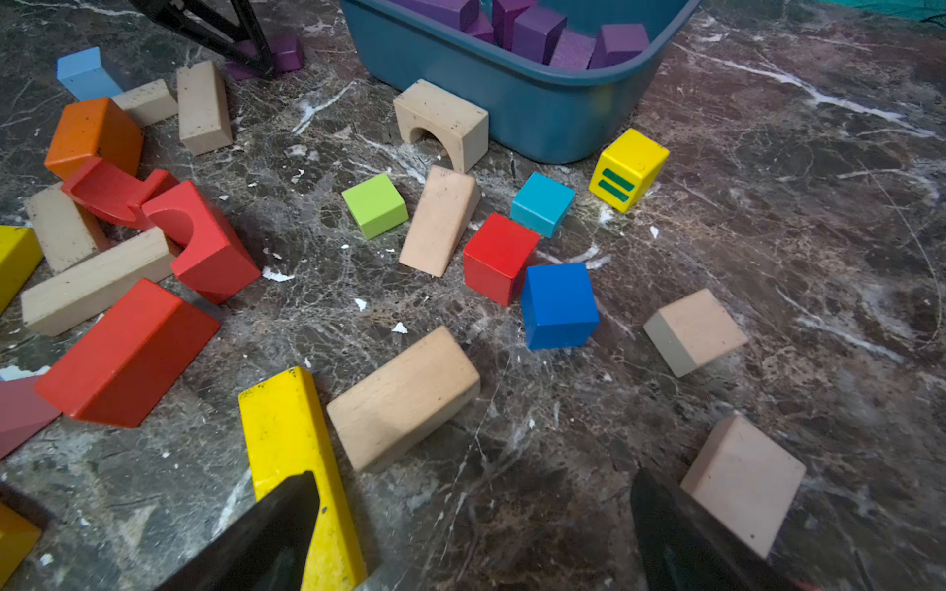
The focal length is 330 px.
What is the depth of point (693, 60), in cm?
28.0
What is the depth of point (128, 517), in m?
0.148
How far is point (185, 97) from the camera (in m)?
0.256
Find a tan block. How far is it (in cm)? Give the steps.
Location: (404, 398)
Endpoints: (342, 445), (468, 358)
Span in the image = sqrt((468 - 342)**2 + (445 - 358)**2) = 153 px
True span ~ 5.9 cm
Distance from the camera = focal length * true span / span in the image = 330 * 5.9 / 153 = 12.7 cm
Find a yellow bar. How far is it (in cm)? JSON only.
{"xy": [291, 460], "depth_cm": 14.2}
